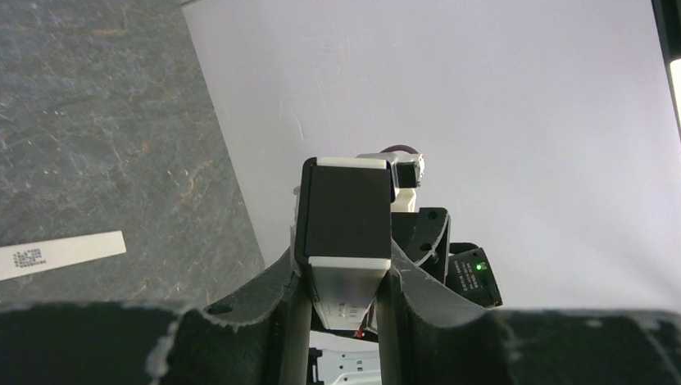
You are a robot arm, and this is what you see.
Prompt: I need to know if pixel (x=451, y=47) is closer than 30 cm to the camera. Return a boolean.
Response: False

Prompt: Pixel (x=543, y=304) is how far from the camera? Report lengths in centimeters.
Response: Approx. 79.6 cm

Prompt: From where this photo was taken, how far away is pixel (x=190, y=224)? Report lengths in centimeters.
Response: Approx. 59.7 cm

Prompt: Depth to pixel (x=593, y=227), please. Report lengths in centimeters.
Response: Approx. 75.5 cm

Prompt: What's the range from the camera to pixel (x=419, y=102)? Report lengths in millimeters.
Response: Approx. 775 mm

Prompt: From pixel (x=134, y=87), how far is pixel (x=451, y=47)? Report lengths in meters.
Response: Approx. 0.610 m

